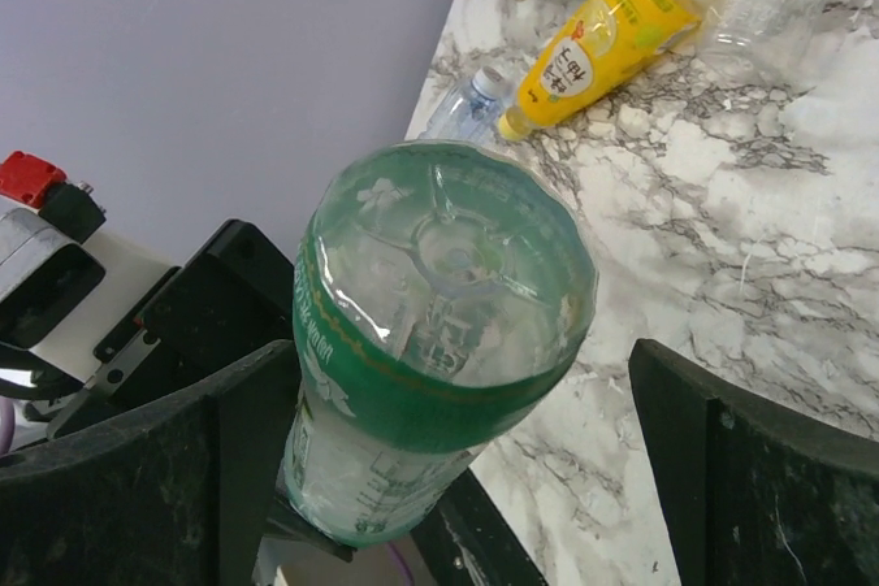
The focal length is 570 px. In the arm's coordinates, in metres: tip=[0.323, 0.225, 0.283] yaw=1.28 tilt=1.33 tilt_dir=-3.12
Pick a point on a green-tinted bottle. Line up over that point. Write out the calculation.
Green-tinted bottle: at (447, 277)
Spot straight below the gripper: (856, 395)
Error right in the picture ≈ 0.033 m, ignoring height (the point only appears left of the landing spot because of the viewpoint)
Error up in the picture ≈ 0.006 m
Picture right, in the arm's axes = (cos(yaw), sin(yaw)) = (cos(1.28), sin(1.28)) = (0.287, 0.958)
Picture up, in the arm's axes = (-sin(yaw), cos(yaw)) = (-0.958, 0.287)
Move = error right × picture right + error up × picture up = 0.033 × (0.287, 0.958) + 0.006 × (-0.958, 0.287) = (0.004, 0.033) m
Goal = tip + move = (0.323, 0.225) + (0.004, 0.033) = (0.327, 0.258) m
Length of the move = √(0.004² + 0.033²) = 0.033 m
Already lined up (within 0.02 m)? 0.033 ≥ 0.02, so no
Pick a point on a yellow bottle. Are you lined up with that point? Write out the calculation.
Yellow bottle: at (639, 14)
Spot straight below the gripper: (856, 395)
Error right in the picture ≈ -0.067 m
Error up in the picture ≈ 0.269 m
Picture right, in the arm's axes = (cos(yaw), sin(yaw)) = (cos(1.28), sin(1.28)) = (0.287, 0.958)
Picture up, in the arm's axes = (-sin(yaw), cos(yaw)) = (-0.958, 0.287)
Move = error right × picture right + error up × picture up = -0.067 × (0.287, 0.958) + 0.269 × (-0.958, 0.287) = (-0.277, 0.013) m
Goal = tip + move = (0.323, 0.225) + (-0.277, 0.013) = (0.046, 0.238) m
Length of the move = √((-0.277)² + 0.013²) = 0.277 m
Lined up (within 0.02 m)? 0.277 ≥ 0.02, so no
